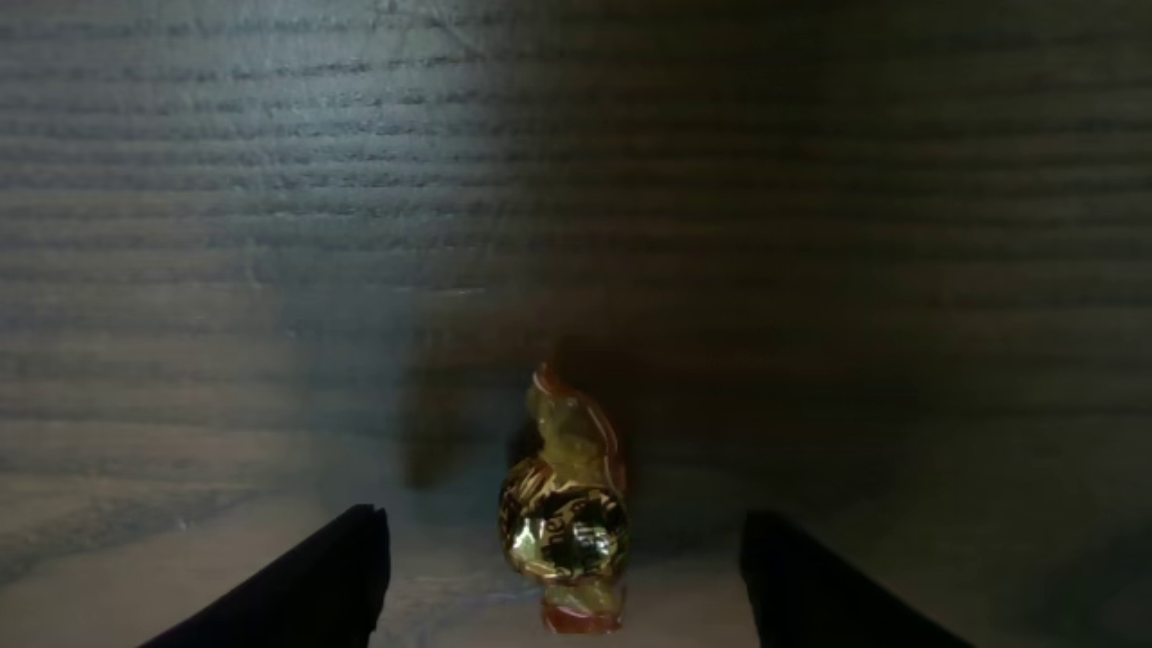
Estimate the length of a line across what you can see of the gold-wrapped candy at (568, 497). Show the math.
Real size ~ 2.0 cm
Opposite edges: (499, 497), (623, 497)
Size in the image = 623 - 499 = 124 px
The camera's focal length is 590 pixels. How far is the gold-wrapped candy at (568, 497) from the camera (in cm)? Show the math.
Depth = focal length * real size / size in the image = 590 * 2.0 / 124 = 9.5 cm
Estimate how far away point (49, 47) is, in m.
0.079
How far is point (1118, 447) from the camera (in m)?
0.103
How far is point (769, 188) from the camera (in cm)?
8.6
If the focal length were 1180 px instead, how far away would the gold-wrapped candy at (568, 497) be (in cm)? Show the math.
Depth = focal length * real size / size in the image = 1180 * 2.0 / 124 = 19.0 cm
